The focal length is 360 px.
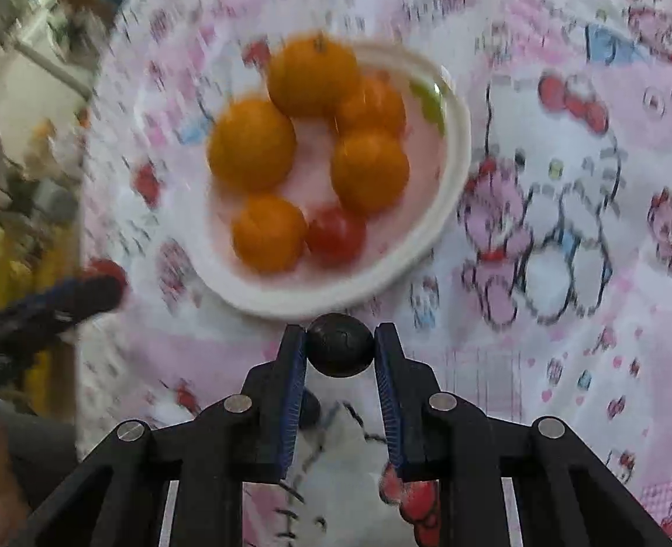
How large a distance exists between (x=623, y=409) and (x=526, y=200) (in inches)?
4.30

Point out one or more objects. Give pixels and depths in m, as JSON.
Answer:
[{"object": "dark round fruit", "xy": [341, 344], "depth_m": 0.116}]

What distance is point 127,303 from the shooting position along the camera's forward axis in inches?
10.02

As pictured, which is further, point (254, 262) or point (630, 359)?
point (254, 262)

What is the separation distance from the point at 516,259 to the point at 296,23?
281 millimetres

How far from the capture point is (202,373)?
0.724ft

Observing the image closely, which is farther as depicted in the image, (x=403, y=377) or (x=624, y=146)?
(x=624, y=146)

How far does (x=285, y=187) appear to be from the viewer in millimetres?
237

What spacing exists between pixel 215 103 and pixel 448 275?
25.8 centimetres

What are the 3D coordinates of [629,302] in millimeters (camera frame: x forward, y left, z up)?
(129, -138, -17)

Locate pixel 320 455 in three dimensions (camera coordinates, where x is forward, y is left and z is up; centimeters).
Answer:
(17.4, 0.8, -9.7)

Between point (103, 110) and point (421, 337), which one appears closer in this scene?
point (421, 337)

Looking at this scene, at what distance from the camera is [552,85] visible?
0.154m

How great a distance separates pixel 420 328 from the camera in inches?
6.74

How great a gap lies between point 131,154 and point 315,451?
29.5 cm

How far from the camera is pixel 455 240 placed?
170mm

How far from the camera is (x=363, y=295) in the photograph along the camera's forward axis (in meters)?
0.164

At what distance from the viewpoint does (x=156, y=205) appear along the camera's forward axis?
27.1 cm
